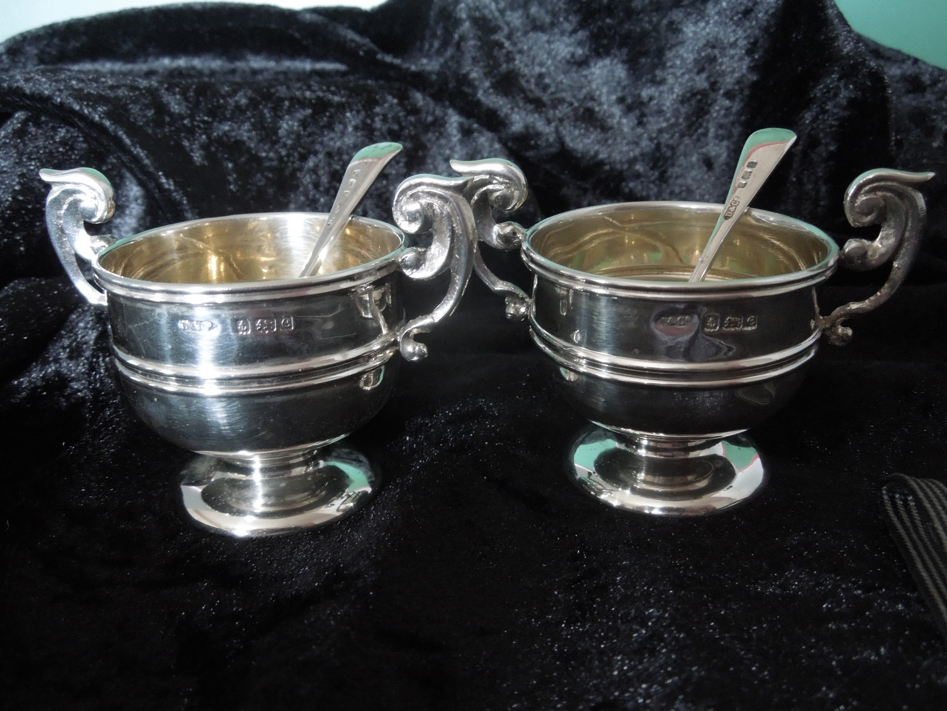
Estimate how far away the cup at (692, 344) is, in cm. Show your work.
Edge pixels: (506, 298), (890, 295)
Real span ~ 7.1 cm
Span in pixels = sqrt((890 - 506)**2 + (298 - 295)**2) = 384 px
Focal length ~ 960 px
Depth = focal length * real span / span in pixels = 960 * 7.1 / 384 = 17.8 cm
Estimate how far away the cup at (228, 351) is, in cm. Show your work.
Edge pixels: (49, 236), (405, 236)
Real span ~ 6.4 cm
Span in pixels = 405 - 49 = 356 px
Depth = focal length * real span / span in pixels = 960 * 6.4 / 356 = 17.3 cm
